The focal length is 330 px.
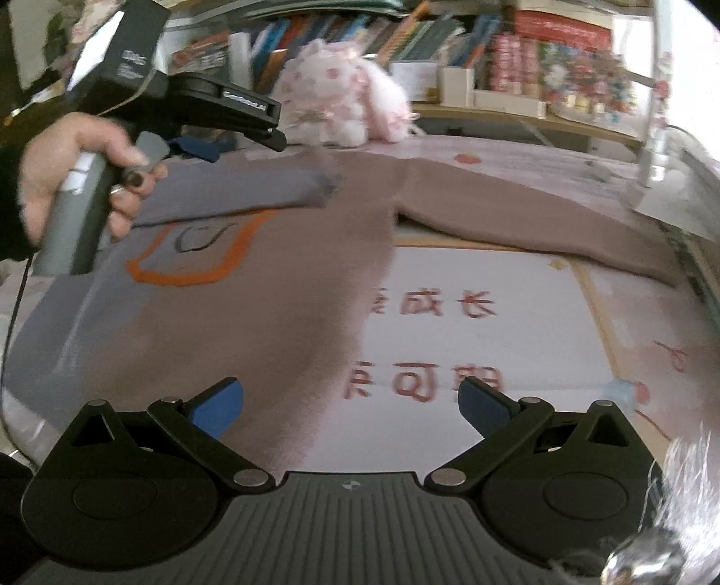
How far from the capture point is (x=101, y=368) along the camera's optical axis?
0.193m

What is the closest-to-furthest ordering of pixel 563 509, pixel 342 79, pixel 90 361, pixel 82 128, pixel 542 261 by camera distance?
pixel 563 509, pixel 82 128, pixel 90 361, pixel 542 261, pixel 342 79

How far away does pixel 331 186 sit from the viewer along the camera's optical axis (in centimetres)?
35.0

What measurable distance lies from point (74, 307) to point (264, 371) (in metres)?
0.237

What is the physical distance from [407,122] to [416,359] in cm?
40.6

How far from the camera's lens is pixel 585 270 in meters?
0.228

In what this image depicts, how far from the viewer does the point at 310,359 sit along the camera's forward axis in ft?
0.608

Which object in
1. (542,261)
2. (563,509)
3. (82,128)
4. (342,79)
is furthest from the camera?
(342,79)

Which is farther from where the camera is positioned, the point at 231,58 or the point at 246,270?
the point at 231,58

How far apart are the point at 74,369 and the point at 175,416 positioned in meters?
0.206

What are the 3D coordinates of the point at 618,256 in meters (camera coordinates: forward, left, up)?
(0.227, -0.242, 0.039)

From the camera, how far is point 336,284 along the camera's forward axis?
0.749ft

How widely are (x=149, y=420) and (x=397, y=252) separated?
0.226 metres

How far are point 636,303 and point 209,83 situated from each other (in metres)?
0.363

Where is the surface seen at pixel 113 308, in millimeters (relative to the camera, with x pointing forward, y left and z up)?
(245, 207, -7)

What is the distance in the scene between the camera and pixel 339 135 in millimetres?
453

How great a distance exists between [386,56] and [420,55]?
2.46 inches

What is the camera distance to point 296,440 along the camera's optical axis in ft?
0.498

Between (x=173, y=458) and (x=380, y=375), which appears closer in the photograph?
(x=173, y=458)

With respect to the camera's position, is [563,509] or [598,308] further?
[598,308]

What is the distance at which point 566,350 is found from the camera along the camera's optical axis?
17.8 cm

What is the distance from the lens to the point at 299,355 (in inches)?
7.46

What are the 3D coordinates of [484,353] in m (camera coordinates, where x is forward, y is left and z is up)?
(0.188, -0.081, -0.032)
